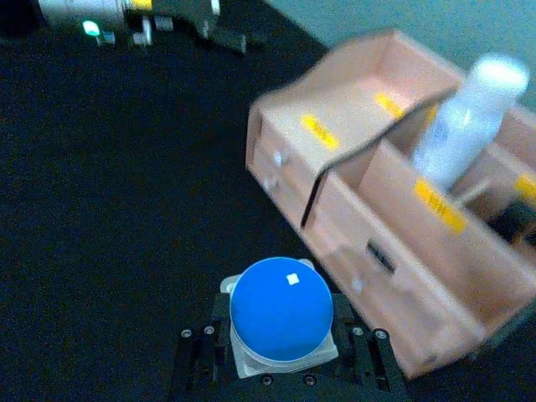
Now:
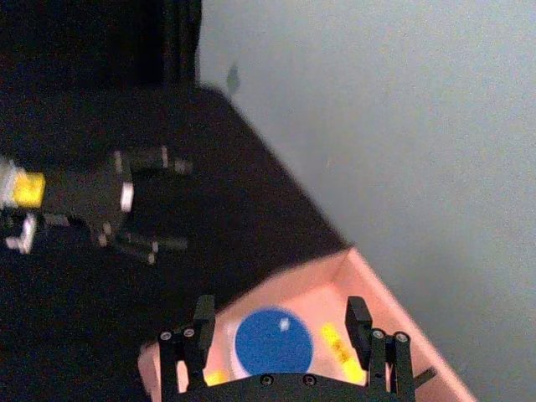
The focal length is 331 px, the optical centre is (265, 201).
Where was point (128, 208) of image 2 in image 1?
[218, 12]
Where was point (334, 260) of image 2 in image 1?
[383, 38]
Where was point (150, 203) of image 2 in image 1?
[203, 60]
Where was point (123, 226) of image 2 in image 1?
[217, 27]
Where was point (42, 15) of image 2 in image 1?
out of view
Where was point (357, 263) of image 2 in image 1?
[403, 40]
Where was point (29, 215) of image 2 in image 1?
[146, 17]
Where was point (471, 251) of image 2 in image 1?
[486, 37]
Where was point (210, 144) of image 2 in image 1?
[240, 19]
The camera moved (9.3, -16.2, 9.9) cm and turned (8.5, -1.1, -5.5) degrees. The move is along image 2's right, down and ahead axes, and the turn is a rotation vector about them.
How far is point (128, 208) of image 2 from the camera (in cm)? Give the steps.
Same point in image 1: (218, 12)
Lens distortion: small
Corrected for the turn = (218, 12) rotated by (-8.5, 1.1, 5.5) degrees = (242, 70)
Disparity in y = 70 - 208 = -138 px
Pixels from centre = 70 - 201 = -131 px
Depth = (focal length · move down - pixels from centre · move ahead) / disparity = (331 · (-16.2) - (-131) · 9.9) / (-138) = (-5362.2 - (-1296.9)) / (-138) = -4065.3 / (-138) = 29.5 cm
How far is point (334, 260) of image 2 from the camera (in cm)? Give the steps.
Same point in image 1: (383, 38)
Lens distortion: small
Corrected for the turn = (383, 38) rotated by (-8.5, 1.1, 5.5) degrees = (395, 106)
Disparity in y = 106 - 260 = -154 px
Pixels from centre = 106 - 201 = -95 px
Depth = (focal length · move down - pixels from centre · move ahead) / disparity = (331 · (-16.2) - (-95) · 9.9) / (-154) = (-5362.2 - (-940.5)) / (-154) = -4421.7 / (-154) = 28.7 cm
